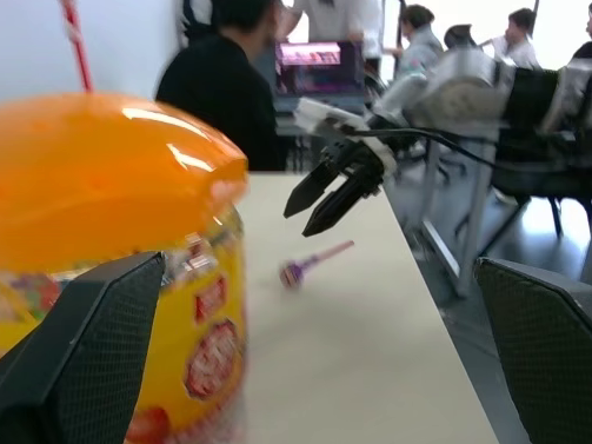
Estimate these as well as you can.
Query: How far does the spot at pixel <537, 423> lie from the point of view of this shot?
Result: Depth: 3.0 in.
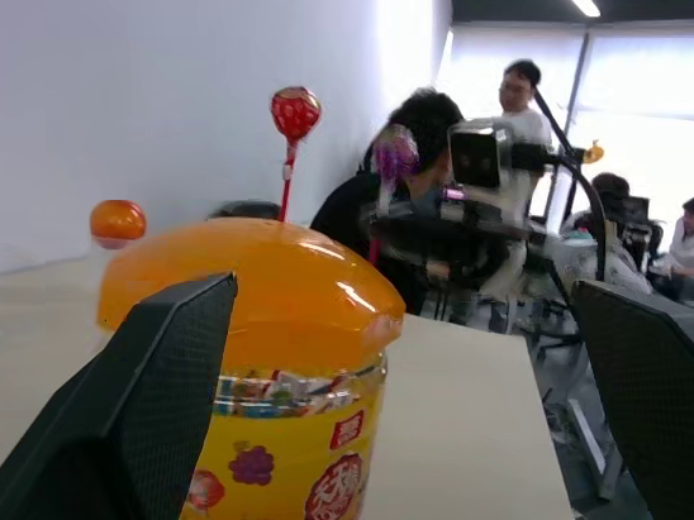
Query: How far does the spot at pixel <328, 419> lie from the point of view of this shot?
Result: Depth: 8.5 in.
